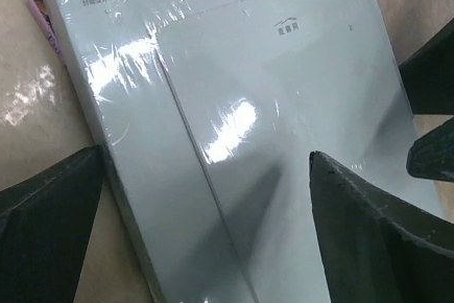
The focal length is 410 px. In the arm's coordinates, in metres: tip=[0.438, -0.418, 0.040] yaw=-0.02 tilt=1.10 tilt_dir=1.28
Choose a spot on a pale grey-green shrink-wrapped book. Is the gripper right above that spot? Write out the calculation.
Pale grey-green shrink-wrapped book: at (232, 49)
Spot straight below the gripper: (205, 161)
Gap right in the image ≈ 0.009 m
Gap up in the image ≈ 0.043 m
Image right, in the arm's axes = (cos(yaw), sin(yaw)) = (cos(-0.02), sin(-0.02)) = (1.000, -0.020)
Image up, in the arm's axes = (-sin(yaw), cos(yaw)) = (0.020, 1.000)
Move = gap right × image right + gap up × image up = 0.009 × (1.000, -0.020) + 0.043 × (0.020, 1.000) = (0.010, 0.043) m
Target = tip + move = (0.438, -0.418) + (0.010, 0.043) = (0.448, -0.375) m
Length of the move = √(0.010² + 0.043²) = 0.044 m
Lined up (within 0.02 m)? 0.044 ≥ 0.02, so no
